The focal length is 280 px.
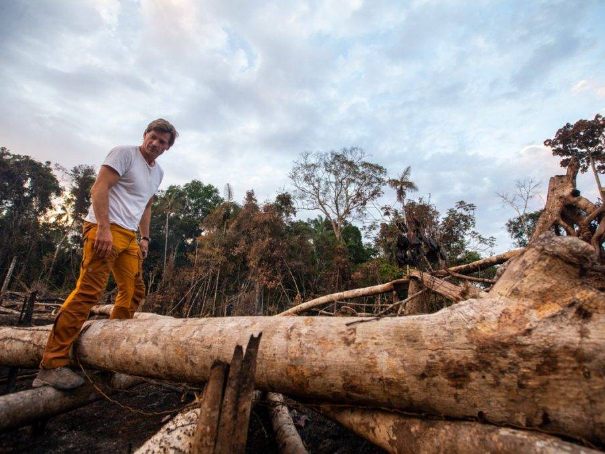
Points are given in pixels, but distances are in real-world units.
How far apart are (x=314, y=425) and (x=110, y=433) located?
1.68 meters

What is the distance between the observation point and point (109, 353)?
213cm

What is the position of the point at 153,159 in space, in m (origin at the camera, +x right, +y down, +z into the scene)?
(-1.37, -0.62, 2.70)

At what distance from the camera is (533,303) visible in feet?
3.67

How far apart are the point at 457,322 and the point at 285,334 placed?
2.86ft

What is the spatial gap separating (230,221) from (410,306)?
1368 cm

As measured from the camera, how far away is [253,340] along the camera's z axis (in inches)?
43.4

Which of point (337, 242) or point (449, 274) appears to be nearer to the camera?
point (449, 274)

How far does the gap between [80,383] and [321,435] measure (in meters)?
1.87

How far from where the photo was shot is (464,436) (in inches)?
41.3

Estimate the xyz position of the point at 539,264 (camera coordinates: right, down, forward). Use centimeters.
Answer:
(100, 16, 115)

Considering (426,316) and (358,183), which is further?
(358,183)

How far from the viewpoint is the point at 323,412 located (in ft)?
5.01

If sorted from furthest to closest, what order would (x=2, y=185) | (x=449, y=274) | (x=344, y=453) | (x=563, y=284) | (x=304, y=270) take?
(x=2, y=185) > (x=304, y=270) > (x=449, y=274) > (x=344, y=453) > (x=563, y=284)

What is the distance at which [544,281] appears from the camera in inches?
44.3

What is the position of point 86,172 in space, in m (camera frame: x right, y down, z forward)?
(-15.52, -3.91, 21.16)

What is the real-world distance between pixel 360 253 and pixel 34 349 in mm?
16914

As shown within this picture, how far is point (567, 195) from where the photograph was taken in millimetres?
3378

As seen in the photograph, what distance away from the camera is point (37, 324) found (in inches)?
243

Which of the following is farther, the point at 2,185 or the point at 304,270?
the point at 2,185

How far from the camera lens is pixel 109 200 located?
7.77 ft

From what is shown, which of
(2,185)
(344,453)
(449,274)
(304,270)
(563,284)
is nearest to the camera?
(563,284)

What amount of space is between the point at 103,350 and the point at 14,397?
50cm
